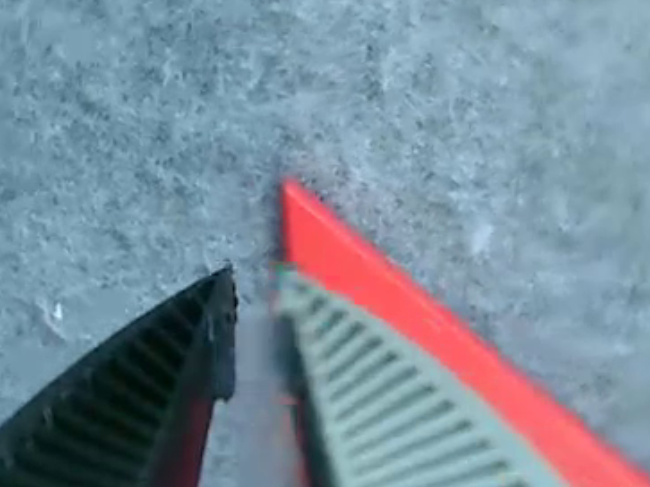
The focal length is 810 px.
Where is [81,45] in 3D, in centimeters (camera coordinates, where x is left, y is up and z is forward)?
(4.7, 3.8, 15.1)

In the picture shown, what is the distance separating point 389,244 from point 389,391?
58 millimetres

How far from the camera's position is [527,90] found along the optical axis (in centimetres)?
15.4

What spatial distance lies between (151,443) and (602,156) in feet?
0.336

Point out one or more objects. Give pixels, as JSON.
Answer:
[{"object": "red triangle", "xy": [484, 393]}]

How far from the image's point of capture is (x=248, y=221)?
156 millimetres

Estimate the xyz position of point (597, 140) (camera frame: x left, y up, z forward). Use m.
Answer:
(-0.051, 0.020, 0.156)

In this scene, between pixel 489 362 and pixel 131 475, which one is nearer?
pixel 131 475

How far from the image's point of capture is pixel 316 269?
0.148 m

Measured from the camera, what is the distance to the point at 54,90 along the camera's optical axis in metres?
0.152

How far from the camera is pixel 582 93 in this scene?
154mm

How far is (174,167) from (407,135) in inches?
1.78

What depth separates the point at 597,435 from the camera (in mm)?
164

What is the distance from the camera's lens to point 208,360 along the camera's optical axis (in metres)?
0.122

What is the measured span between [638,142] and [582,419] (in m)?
0.054

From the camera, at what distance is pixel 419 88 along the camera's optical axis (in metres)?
0.153

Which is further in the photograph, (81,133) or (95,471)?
(81,133)

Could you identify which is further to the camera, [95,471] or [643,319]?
[643,319]
